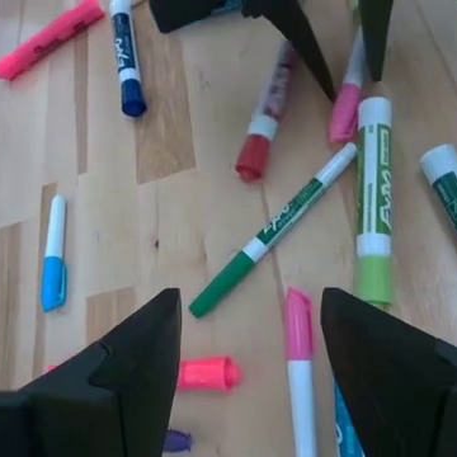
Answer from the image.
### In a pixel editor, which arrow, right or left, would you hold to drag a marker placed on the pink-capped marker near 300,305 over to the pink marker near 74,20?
left

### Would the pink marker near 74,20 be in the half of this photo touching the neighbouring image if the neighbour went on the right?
no

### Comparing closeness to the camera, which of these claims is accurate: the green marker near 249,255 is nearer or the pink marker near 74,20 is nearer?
the green marker is nearer

